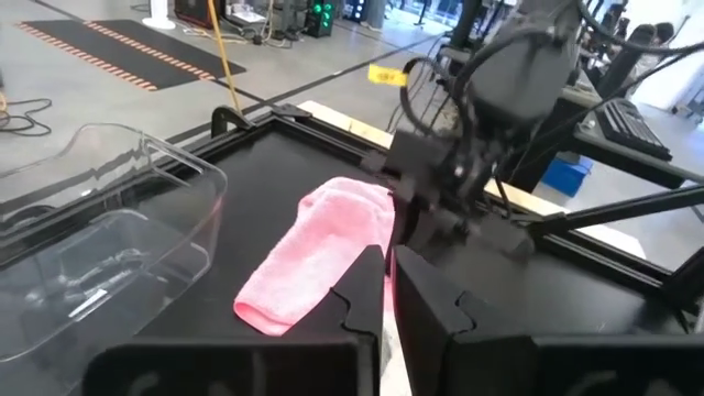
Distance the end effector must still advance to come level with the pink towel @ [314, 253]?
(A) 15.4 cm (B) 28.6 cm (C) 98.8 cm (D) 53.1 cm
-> (B)
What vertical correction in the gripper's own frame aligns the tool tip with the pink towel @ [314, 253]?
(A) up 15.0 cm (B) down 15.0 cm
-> (B)
